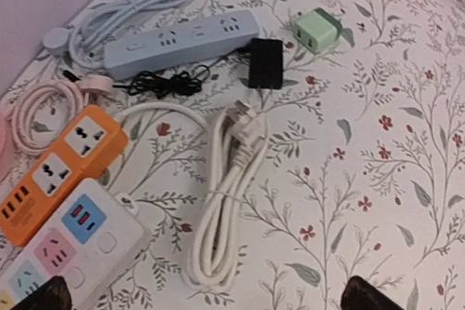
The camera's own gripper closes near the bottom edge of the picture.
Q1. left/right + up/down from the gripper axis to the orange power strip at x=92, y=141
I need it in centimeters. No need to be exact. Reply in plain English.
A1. The sideways and vertical offset from the gripper's axis to the orange power strip at x=92, y=141 is 11 centimetres left and 4 centimetres down.

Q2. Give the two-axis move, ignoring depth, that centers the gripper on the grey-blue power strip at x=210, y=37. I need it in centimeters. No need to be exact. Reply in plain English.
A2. The gripper is lined up with the grey-blue power strip at x=210, y=37 once it moves 0 centimetres right and 4 centimetres up.

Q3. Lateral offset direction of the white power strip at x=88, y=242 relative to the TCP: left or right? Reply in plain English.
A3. To grasp the white power strip at x=88, y=242, the jaws have to slide left.

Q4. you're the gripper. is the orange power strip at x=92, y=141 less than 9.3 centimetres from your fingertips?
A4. no

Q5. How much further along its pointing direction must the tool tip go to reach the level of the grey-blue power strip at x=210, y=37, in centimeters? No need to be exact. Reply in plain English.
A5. The approach-axis offset between the TCP and the grey-blue power strip at x=210, y=37 is 28 centimetres.

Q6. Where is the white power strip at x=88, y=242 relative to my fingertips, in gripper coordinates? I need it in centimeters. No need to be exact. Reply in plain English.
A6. Using the gripper's own axes, the move from the fingertips to the white power strip at x=88, y=242 is 10 centimetres left, 10 centimetres down and 12 centimetres forward.

